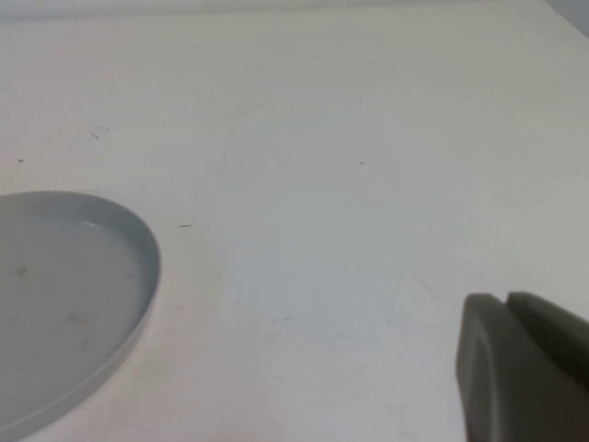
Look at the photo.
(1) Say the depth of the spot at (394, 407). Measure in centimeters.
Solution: It's roughly 26.9 cm from the lens.
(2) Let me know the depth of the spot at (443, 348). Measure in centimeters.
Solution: 29.6 cm or so.
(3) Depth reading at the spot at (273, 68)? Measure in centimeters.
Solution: I'd estimate 56.7 cm.
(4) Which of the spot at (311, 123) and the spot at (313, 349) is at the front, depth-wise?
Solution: It looks like the spot at (313, 349) is nearer.
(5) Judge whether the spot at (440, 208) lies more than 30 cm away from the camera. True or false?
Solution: True
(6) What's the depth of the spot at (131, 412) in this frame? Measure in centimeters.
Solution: I'd estimate 26.9 cm.
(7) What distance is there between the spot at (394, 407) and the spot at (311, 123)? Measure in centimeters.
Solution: They're about 27.8 cm apart.
